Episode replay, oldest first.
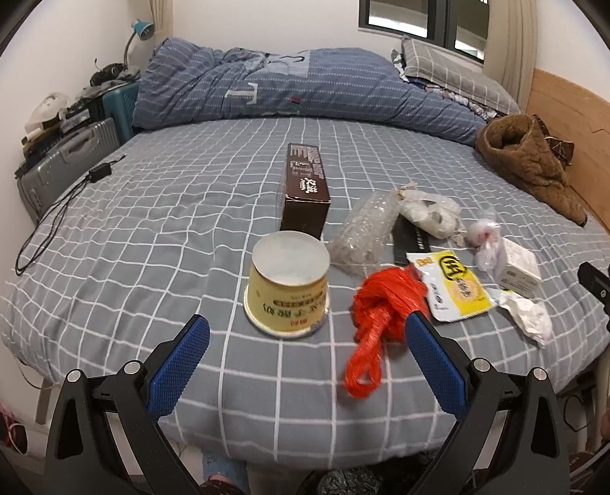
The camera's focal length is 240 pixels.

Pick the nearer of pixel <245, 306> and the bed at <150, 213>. pixel <245, 306>
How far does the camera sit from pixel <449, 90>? about 75 cm
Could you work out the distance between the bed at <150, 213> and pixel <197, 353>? about 35 cm
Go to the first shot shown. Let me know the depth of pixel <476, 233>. about 30 cm
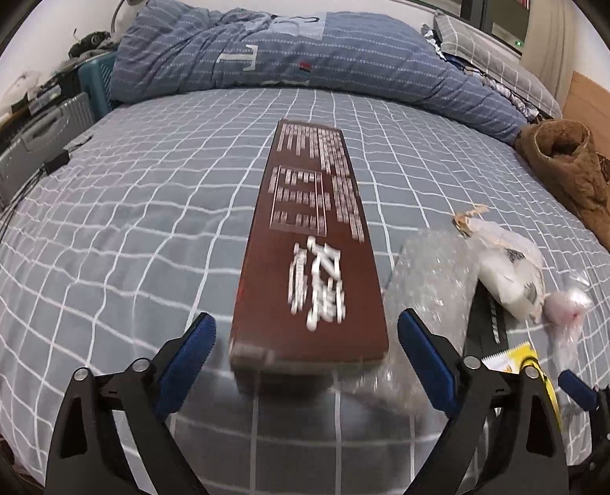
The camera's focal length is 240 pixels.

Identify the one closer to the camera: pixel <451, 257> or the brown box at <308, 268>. the brown box at <308, 268>
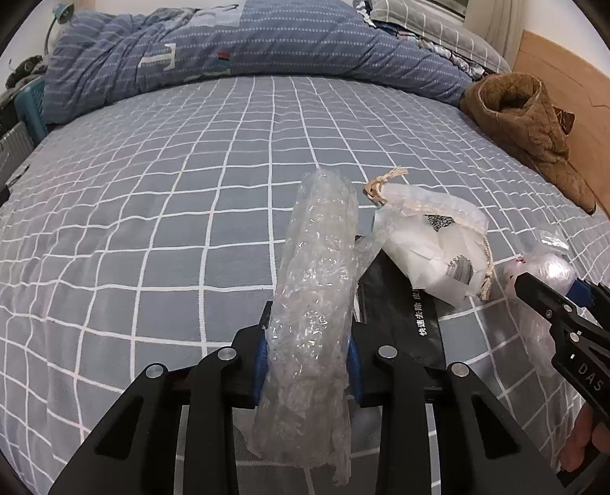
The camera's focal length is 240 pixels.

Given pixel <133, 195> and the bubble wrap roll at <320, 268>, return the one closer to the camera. the bubble wrap roll at <320, 268>
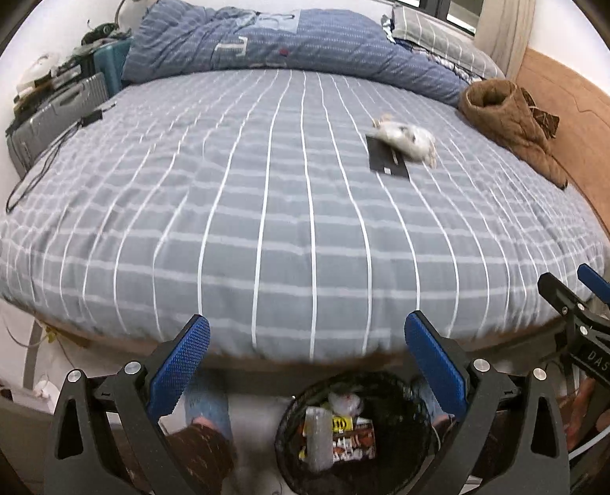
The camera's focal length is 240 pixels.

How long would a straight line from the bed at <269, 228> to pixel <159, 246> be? about 11 cm
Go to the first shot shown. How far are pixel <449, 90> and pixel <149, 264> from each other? about 119 cm
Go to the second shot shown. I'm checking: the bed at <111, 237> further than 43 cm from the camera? no
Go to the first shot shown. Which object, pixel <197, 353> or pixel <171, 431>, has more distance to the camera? pixel <171, 431>
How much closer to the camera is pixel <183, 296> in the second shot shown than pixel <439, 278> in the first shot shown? 10 cm
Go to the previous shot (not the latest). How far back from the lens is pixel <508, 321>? about 15 cm
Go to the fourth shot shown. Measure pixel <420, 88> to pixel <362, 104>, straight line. about 50 cm
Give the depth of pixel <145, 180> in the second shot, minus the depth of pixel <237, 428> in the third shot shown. 16 cm
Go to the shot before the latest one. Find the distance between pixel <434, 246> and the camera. about 14 cm
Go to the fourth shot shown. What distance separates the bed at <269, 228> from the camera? about 22 cm
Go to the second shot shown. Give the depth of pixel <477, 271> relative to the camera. about 15 cm
